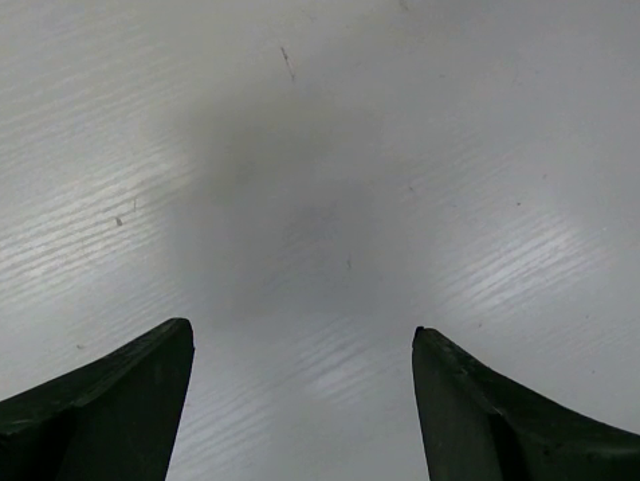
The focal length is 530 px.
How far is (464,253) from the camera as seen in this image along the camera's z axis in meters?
0.29

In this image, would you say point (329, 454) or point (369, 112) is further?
point (329, 454)

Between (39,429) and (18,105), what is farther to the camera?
(18,105)

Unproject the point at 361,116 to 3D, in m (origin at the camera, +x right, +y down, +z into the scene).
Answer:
(0.021, -0.062, 0.269)

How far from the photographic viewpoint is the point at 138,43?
244 millimetres

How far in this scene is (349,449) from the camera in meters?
0.29

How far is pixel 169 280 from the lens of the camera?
0.26m

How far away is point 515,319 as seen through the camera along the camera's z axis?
0.30 metres

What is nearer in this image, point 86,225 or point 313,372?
point 86,225

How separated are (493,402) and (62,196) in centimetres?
22.3

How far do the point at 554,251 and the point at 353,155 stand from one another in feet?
0.43

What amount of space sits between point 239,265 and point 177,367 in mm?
133

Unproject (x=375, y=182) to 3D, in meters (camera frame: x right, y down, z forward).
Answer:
(0.028, -0.030, 0.275)

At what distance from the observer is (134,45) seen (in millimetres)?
244

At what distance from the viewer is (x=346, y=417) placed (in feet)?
0.95

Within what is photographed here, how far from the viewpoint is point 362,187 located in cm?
27.4

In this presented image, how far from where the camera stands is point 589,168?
298 millimetres

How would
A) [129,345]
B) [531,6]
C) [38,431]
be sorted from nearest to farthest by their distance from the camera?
[38,431], [129,345], [531,6]

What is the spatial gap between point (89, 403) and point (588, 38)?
304 millimetres

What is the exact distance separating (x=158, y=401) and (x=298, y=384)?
0.555 feet

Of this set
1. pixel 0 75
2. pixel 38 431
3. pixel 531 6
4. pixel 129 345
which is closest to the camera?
pixel 38 431

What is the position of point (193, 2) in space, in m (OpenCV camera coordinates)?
(-0.057, -0.108, 0.247)

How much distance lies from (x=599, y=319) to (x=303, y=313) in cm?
18.1
